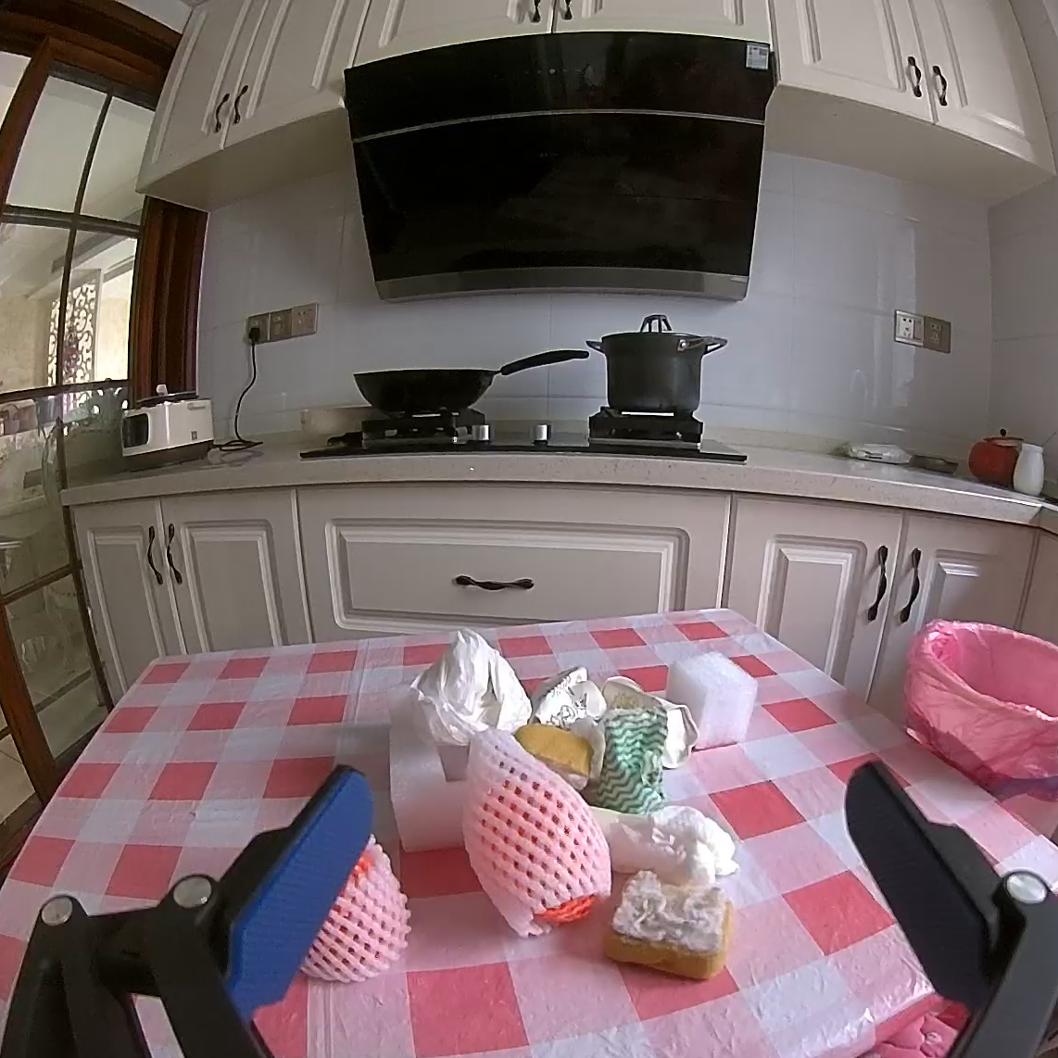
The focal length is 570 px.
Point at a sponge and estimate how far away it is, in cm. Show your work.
Pixel: (717, 692)
Edges: (692, 658), (741, 740)
Apparent size = √((741 - 692)² + (740 - 658)²) = 96 px
Physical size ≈ 8.3 cm
Depth = focal length · physical size / apparent size = 570 · 8.3 / 96 = 49.3 cm
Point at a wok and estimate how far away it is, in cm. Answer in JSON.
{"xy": [404, 391], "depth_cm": 99.7}
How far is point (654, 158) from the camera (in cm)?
91.8
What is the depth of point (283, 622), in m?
0.966
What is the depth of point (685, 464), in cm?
81.0
